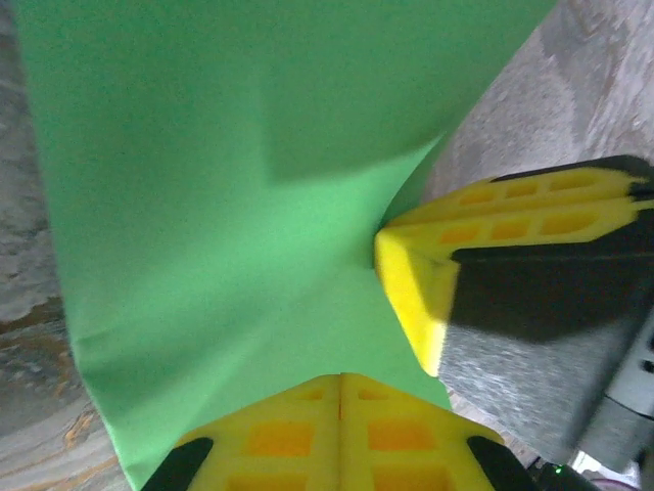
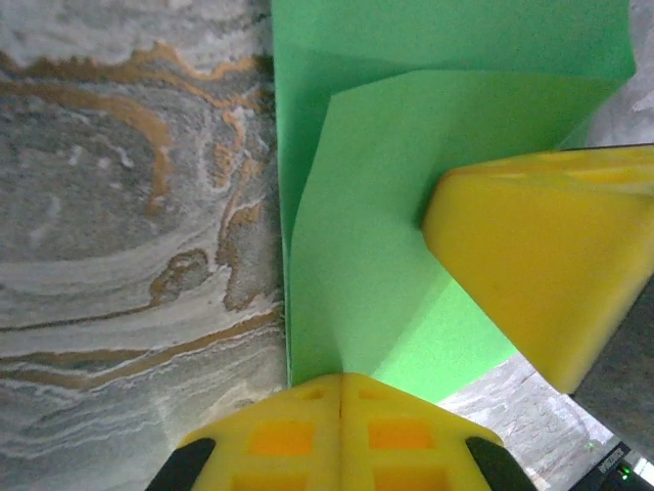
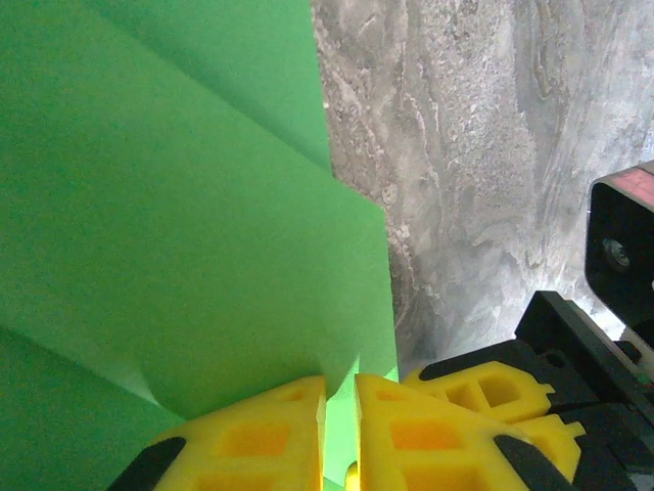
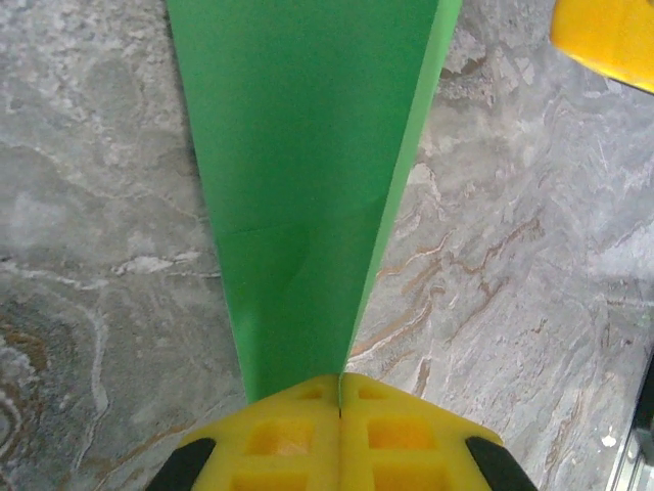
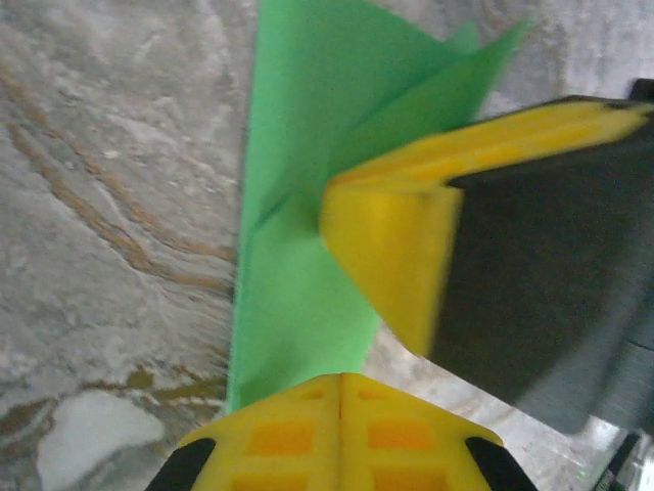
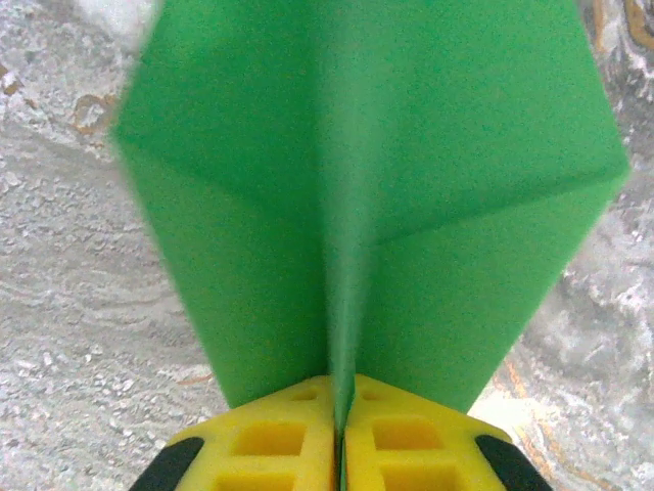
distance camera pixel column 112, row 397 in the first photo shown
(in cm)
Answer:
8.5 cm
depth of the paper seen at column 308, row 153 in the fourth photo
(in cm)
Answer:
9.0 cm
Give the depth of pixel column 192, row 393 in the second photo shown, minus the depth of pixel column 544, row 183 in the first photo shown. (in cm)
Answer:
-3.6 cm
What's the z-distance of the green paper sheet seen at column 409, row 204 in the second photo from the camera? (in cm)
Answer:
8.1 cm
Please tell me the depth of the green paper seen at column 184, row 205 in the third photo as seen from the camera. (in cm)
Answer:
5.8 cm
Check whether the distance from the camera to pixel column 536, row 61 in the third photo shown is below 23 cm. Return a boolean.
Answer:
True
